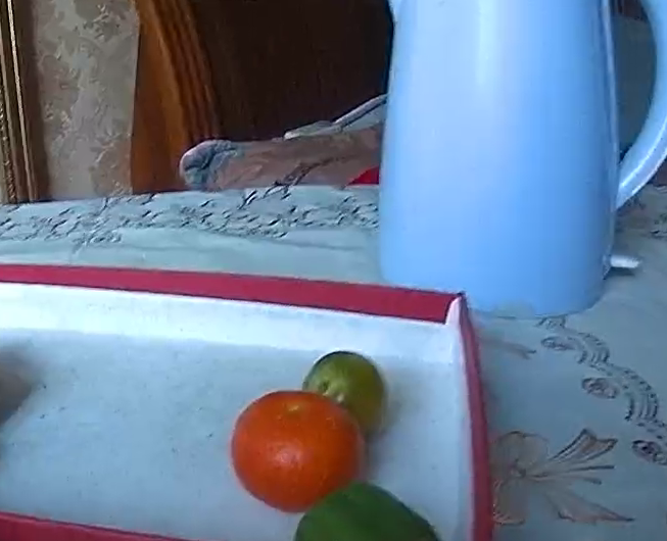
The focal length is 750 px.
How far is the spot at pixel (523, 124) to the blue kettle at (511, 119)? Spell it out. Seven millimetres.
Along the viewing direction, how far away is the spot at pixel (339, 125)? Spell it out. One thousand five hundred fifty-six millimetres.
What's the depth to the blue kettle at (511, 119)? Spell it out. Four hundred sixteen millimetres.
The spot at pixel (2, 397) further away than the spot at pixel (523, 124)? No.
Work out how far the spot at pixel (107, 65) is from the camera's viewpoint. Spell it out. One thousand two hundred seventy millimetres.
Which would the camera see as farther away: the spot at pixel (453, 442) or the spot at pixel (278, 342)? The spot at pixel (278, 342).
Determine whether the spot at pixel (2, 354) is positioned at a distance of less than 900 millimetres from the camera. Yes.
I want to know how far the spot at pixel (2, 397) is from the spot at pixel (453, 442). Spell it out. One hundred ninety-four millimetres.
